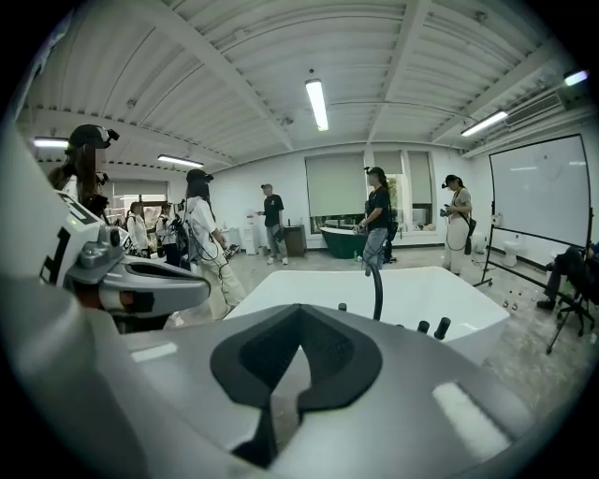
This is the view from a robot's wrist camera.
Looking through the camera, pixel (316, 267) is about 2.65 m away.
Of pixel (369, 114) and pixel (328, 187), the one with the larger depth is pixel (328, 187).
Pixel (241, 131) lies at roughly 2.30 m from the camera.
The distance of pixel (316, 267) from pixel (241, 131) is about 3.08 m.
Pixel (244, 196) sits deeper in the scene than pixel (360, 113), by 1.93 m.
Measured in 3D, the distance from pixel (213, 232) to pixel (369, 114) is 3.13 m.
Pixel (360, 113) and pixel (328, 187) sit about 1.80 m from each other.
